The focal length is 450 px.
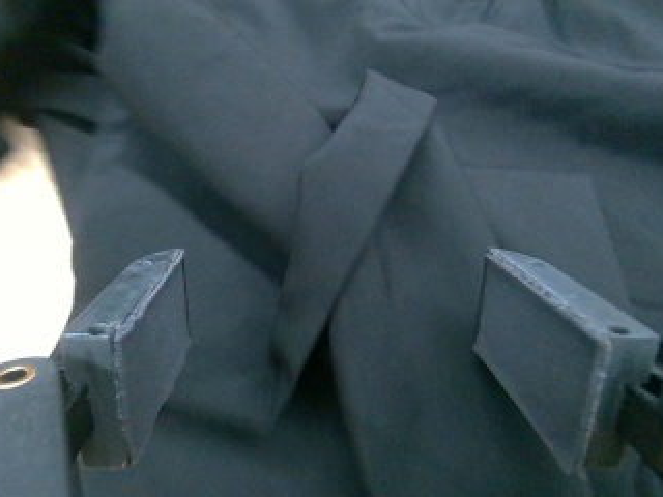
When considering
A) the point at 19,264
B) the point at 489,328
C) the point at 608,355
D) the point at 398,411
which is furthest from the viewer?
the point at 19,264

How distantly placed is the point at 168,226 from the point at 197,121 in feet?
0.149

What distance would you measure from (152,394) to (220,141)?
117mm

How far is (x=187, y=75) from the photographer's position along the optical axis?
0.179 metres

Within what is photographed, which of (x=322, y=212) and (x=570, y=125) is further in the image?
(x=570, y=125)

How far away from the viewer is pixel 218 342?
16.2cm

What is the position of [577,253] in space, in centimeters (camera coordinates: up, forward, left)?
(-0.2, 18.2, -9.5)

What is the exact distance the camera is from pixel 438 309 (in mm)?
151

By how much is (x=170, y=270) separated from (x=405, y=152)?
0.107m

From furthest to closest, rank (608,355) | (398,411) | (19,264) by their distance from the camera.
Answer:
(19,264)
(398,411)
(608,355)

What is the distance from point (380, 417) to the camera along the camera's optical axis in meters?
0.130

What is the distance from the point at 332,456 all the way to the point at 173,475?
4.9 cm

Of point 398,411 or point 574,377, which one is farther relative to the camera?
point 398,411

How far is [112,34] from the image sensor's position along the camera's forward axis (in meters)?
0.185

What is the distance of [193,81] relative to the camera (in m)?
0.179

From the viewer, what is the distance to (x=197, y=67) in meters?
0.180

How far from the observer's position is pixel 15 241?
0.621 ft

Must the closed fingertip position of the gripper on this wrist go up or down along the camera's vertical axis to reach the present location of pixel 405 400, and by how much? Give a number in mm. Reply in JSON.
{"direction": "down", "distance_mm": 36}

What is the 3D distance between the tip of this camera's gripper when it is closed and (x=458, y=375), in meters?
0.052

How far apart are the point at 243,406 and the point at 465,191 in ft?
0.367

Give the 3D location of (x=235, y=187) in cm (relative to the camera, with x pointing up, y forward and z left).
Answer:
(2.3, 17.0, 3.7)

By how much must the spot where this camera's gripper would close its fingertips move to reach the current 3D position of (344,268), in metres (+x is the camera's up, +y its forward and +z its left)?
(0.002, 0.038, -0.005)

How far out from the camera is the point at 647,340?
0.232 feet

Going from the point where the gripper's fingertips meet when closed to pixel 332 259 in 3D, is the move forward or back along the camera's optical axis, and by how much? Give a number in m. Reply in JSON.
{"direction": "forward", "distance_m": 0.040}

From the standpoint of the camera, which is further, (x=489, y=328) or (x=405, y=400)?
(x=405, y=400)

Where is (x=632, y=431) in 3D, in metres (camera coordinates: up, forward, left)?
(-0.028, 0.071, -0.045)

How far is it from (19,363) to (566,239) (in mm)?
187
